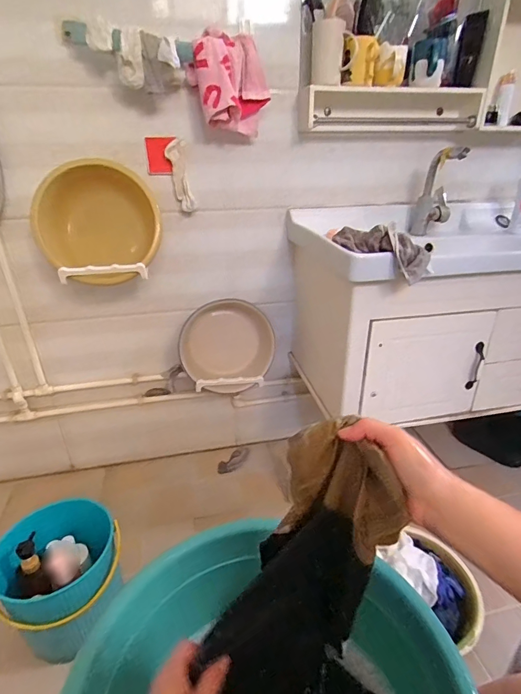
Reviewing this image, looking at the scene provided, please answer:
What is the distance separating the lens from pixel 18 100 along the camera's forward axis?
3.190ft

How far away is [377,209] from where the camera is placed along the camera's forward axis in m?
1.164

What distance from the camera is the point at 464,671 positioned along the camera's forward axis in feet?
1.373

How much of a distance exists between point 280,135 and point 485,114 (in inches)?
22.21

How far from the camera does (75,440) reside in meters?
1.418

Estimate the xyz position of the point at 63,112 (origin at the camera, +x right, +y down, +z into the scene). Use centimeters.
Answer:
(-50.6, -60.4, 101.1)

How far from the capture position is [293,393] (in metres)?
1.462

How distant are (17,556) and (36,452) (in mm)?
535

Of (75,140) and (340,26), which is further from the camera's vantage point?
(75,140)

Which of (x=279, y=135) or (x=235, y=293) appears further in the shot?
(x=235, y=293)

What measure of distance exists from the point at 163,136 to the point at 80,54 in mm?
245

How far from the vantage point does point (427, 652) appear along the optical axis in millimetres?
458

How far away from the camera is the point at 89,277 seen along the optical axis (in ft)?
3.220

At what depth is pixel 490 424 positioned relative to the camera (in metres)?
1.481

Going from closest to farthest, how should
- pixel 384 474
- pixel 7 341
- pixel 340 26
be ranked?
pixel 384 474, pixel 340 26, pixel 7 341

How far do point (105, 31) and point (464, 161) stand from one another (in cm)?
100.8

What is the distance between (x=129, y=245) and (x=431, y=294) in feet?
2.729

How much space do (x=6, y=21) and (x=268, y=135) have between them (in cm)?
63.8

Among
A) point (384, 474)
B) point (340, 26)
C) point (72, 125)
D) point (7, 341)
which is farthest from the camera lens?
point (7, 341)

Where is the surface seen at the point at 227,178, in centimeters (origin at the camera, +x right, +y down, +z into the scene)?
(-9.5, -48.1, 112.0)

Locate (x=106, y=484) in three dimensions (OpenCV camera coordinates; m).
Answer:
(-0.574, 0.513, 1.467)

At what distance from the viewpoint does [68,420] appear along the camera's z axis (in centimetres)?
138.7

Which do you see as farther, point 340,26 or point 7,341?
point 7,341
